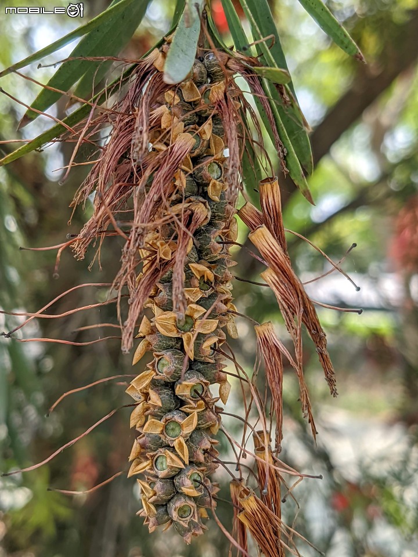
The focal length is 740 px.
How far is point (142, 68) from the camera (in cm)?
12.0
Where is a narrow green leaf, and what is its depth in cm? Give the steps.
Location: (290, 153)
Opposite edges: (265, 80), (312, 204)
Size in pixels = sqrt((312 - 265)^2 + (204 - 80)^2) = 133 px
Real size: about 2.2 cm
Distance = focal length * real size / size in pixels = 740 * 2.2 / 133 = 12.2 cm
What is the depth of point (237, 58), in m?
0.12
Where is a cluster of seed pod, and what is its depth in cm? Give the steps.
Location: (193, 325)
Opposite edges: (186, 541), (207, 54)
Size in pixels = sqrt((207 - 186)^2 + (541 - 54)^2) = 487 px
Real size: about 7.5 cm
Distance = focal length * real size / size in pixels = 740 * 7.5 / 487 = 11.4 cm
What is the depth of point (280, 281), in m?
0.12
